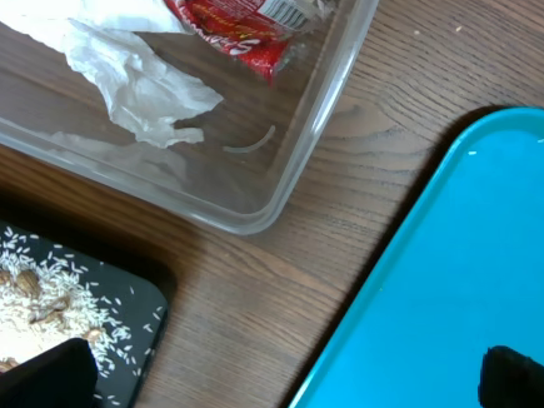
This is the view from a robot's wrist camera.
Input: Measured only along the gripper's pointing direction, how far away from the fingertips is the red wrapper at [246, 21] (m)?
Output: 0.18 m from the fingertips.
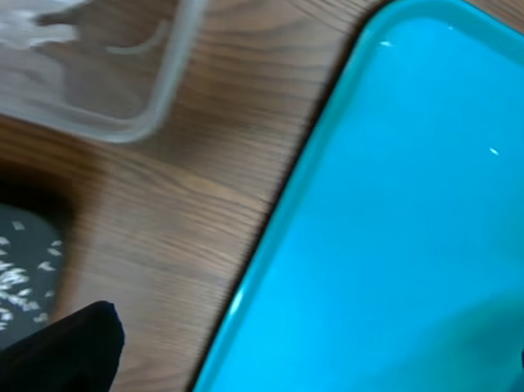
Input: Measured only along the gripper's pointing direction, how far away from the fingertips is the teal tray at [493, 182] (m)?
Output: 0.22 m from the fingertips.
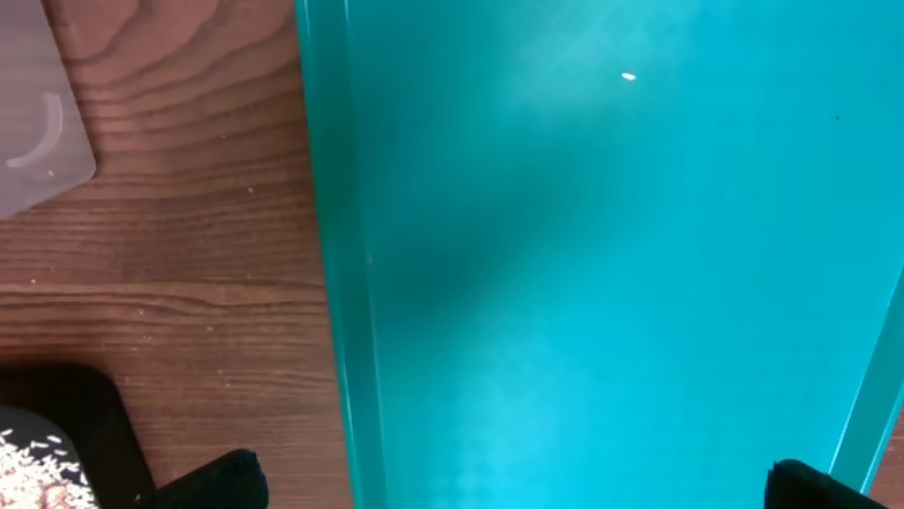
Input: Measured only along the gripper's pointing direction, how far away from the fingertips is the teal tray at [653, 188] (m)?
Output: 0.17 m from the fingertips.
